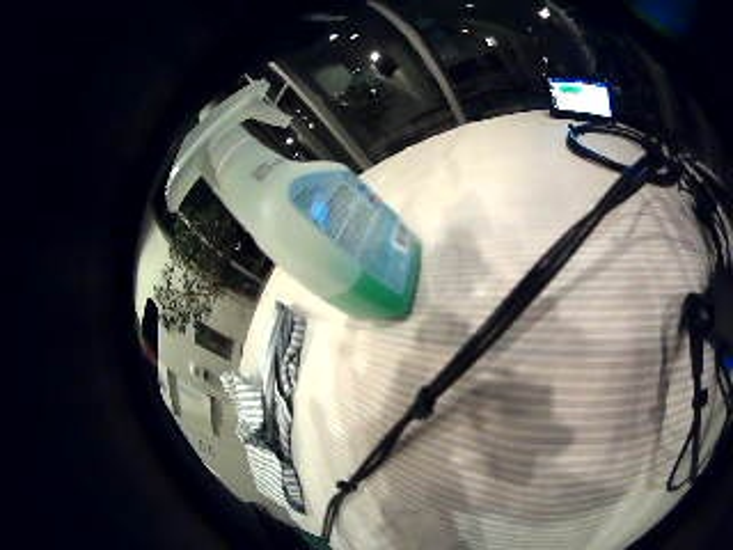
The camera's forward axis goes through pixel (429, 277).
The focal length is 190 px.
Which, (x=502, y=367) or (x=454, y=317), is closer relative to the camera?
(x=502, y=367)

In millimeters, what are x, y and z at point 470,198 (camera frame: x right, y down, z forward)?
(37, -72, 159)

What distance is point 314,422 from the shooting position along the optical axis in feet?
0.41

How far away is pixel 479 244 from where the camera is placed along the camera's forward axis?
0.13 meters

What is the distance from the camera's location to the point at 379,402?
0.10 metres

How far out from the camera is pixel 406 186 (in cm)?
26.3

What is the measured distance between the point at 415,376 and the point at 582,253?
118mm

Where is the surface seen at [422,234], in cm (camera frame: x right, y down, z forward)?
(-0.7, -3.9, 17.0)

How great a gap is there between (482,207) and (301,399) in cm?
28.3

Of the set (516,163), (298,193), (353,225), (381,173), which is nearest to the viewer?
(298,193)

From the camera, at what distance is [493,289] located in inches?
4.06

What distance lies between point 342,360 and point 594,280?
192 mm

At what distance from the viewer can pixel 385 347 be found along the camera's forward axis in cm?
12.7

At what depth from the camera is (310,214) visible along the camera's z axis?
0.257ft

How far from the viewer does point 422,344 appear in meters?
0.11

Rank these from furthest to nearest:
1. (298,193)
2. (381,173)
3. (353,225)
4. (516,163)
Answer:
1. (381,173)
2. (516,163)
3. (353,225)
4. (298,193)

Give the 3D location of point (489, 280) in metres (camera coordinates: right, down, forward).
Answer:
(0.035, 0.002, 0.108)

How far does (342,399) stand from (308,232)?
0.13m

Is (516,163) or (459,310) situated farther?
(516,163)

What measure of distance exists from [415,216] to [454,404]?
17.6cm

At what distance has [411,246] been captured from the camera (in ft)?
0.46

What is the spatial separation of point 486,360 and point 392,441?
6.7cm

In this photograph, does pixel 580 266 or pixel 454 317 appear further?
pixel 454 317
